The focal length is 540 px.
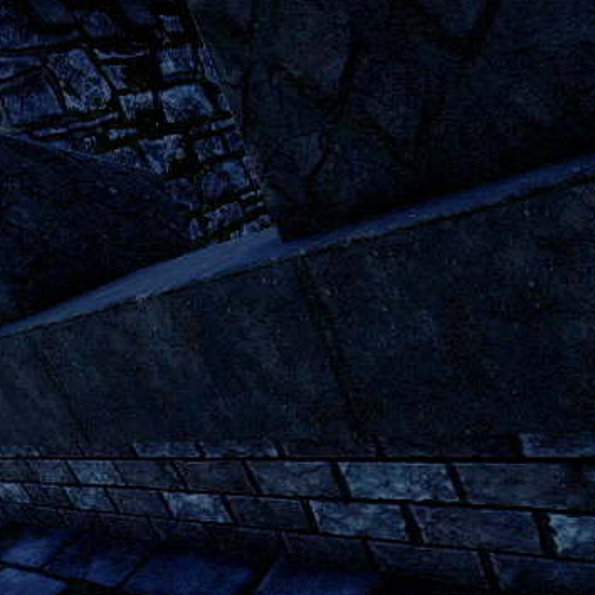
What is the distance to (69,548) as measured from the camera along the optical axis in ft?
8.46

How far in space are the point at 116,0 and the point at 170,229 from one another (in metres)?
3.63

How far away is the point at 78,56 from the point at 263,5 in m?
4.81

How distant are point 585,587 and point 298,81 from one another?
1.49 meters

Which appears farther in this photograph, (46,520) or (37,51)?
(37,51)

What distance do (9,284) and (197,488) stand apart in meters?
1.44

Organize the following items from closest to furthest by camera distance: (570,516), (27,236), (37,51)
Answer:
(570,516) → (27,236) → (37,51)

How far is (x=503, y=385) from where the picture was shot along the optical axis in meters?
1.14

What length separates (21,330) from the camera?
221 cm

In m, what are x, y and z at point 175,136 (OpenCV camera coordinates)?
(-1.30, -1.72, 6.32)

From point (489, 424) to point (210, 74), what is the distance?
661cm

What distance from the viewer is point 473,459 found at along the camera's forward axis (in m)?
1.27

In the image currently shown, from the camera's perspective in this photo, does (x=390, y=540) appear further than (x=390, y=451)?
Yes

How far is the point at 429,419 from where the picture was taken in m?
1.28

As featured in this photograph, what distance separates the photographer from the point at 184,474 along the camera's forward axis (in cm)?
200

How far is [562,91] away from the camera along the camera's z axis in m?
1.13

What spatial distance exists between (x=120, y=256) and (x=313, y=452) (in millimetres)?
2050

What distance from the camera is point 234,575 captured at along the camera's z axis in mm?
1885

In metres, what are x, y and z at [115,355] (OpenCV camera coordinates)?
(-0.62, 0.21, 1.91)

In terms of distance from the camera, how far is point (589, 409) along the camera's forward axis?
1048 mm

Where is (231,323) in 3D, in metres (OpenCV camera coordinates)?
(-0.18, 0.08, 1.54)

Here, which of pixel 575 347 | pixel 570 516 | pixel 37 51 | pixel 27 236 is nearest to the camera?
pixel 575 347

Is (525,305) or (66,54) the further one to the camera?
(66,54)
